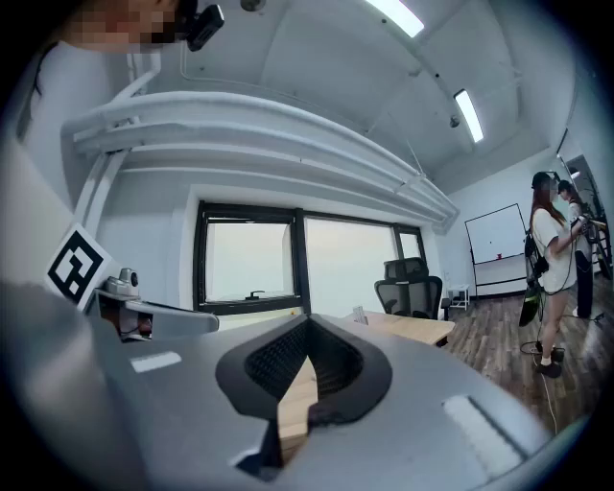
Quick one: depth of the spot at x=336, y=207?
about 149 cm
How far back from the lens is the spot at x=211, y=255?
about 109 cm
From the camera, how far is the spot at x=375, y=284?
about 112 cm
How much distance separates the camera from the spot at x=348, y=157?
about 108 cm
